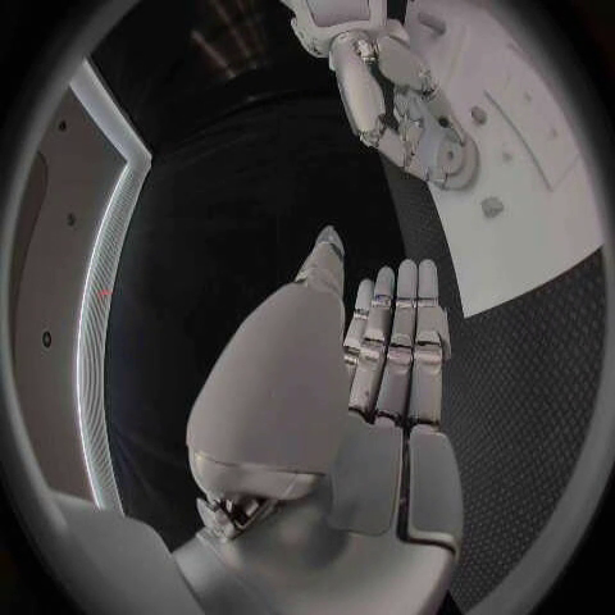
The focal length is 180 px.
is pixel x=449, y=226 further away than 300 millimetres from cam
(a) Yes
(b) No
b

